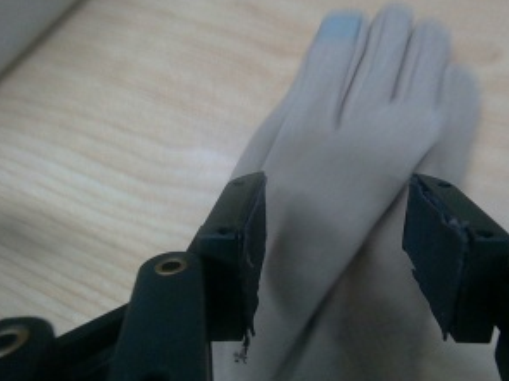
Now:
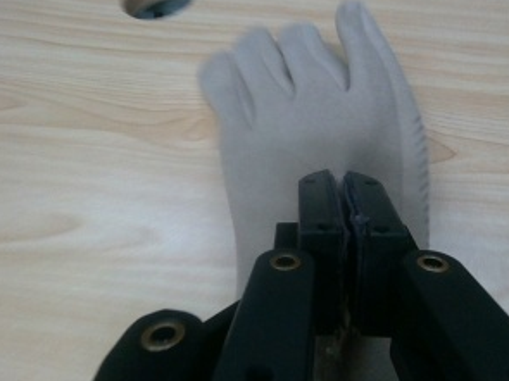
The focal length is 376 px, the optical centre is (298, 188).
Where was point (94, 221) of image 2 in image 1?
out of view
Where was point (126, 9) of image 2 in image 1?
out of view
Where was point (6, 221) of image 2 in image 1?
out of view
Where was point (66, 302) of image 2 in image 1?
out of view
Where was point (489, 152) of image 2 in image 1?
out of view
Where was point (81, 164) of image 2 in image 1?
out of view
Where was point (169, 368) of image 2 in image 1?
on the gripper
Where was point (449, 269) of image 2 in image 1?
on the gripper
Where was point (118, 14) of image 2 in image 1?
out of view
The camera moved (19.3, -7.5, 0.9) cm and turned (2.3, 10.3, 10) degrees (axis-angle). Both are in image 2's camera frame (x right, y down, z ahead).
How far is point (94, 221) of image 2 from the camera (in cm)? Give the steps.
Same point in image 1: out of view, so can't triangulate
Depth by eye: about 16.7 cm
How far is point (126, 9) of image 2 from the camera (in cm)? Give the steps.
Same point in image 1: out of view, so can't triangulate
Depth by eye: about 24.7 cm
